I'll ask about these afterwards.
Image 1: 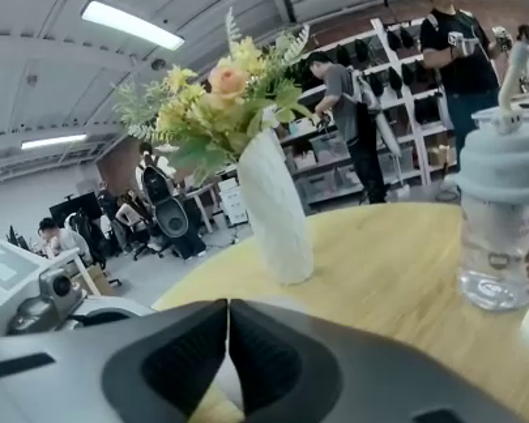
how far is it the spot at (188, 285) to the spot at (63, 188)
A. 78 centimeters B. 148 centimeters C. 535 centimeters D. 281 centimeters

C. 535 centimeters

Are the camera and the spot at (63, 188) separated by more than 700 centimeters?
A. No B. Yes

A. No

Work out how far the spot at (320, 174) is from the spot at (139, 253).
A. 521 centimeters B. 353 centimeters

B. 353 centimeters

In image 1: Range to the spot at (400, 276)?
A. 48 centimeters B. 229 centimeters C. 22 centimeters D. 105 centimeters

C. 22 centimeters

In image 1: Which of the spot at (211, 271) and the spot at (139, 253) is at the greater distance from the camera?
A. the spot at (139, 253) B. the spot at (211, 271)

A. the spot at (139, 253)

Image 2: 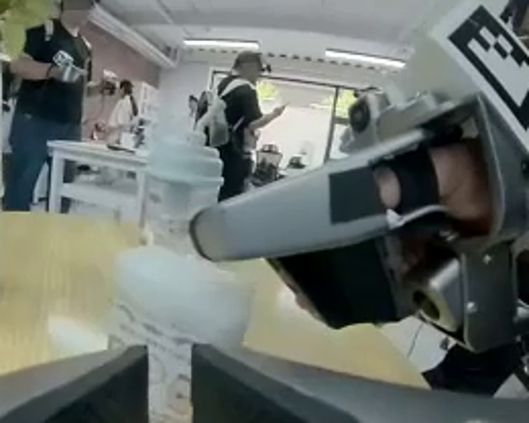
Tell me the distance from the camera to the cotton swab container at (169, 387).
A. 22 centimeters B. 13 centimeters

B. 13 centimeters

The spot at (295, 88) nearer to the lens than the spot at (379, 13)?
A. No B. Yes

A. No

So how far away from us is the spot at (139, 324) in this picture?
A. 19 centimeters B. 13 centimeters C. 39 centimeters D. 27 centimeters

B. 13 centimeters

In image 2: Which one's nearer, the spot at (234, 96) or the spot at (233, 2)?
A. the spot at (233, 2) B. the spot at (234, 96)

B. the spot at (234, 96)

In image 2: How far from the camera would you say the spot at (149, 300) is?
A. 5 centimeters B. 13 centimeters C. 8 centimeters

B. 13 centimeters

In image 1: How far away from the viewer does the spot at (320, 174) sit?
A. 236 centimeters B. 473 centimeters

A. 236 centimeters

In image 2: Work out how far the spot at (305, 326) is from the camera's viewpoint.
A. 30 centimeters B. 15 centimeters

A. 30 centimeters

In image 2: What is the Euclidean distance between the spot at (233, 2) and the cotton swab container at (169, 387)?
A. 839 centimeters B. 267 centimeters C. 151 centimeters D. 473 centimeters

D. 473 centimeters

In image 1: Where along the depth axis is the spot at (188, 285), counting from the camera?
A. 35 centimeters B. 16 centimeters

A. 35 centimeters

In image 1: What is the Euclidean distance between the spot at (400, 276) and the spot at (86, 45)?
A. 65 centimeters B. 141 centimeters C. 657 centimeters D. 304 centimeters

D. 304 centimeters

